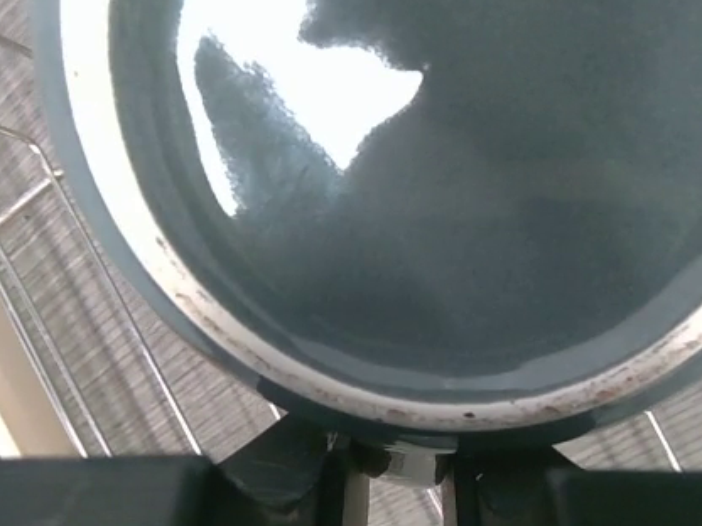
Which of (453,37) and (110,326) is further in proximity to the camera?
(110,326)

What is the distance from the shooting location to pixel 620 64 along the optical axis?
72 mm

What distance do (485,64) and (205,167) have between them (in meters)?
0.035

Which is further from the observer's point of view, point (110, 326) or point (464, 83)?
point (110, 326)

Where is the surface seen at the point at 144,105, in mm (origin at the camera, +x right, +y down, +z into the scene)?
(-24, -18, 80)

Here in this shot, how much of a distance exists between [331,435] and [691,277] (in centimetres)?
5.2

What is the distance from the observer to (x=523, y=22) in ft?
0.240

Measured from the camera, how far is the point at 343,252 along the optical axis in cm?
8.1

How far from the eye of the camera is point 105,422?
0.799 ft

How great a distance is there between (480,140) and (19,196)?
217 millimetres

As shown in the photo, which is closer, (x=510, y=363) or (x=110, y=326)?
(x=510, y=363)

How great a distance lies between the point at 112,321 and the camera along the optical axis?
9.33 inches

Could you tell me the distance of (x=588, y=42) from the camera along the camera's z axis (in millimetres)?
72

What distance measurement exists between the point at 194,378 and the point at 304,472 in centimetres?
15.4

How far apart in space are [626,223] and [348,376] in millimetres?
38

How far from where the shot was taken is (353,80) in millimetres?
77

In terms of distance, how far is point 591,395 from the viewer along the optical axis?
0.076m

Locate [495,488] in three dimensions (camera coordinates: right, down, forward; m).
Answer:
(0.016, 0.025, 0.071)

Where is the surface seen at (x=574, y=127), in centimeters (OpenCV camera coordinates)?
(2.6, -1.6, 7.4)

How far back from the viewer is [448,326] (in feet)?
0.263

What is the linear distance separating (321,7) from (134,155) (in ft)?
0.091
